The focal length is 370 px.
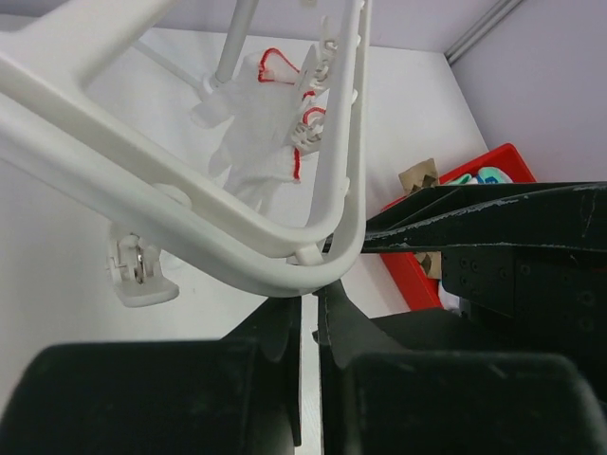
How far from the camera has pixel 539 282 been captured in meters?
0.14

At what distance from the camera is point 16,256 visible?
0.41m

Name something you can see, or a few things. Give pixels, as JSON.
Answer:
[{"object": "hanger", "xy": [142, 190]}]

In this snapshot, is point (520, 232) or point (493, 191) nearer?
point (520, 232)

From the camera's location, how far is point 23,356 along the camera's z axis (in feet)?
1.27

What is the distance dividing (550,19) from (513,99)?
6.41 inches

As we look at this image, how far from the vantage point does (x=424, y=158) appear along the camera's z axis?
2.533 ft

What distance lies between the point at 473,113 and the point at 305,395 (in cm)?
100.8

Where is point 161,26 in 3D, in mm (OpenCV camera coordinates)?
(-238, -329, 596)

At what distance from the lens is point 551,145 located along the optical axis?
0.80 m

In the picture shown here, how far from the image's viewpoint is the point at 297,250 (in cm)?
12.0

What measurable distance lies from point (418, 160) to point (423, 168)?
17.3 centimetres

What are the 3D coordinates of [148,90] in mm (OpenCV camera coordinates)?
(-240, -206, 551)

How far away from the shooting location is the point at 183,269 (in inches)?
19.19

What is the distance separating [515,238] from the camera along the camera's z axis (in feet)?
0.44

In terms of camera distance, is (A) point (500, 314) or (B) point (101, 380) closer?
(B) point (101, 380)

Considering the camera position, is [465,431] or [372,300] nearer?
[465,431]

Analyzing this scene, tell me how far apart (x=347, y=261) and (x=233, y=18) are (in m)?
0.44
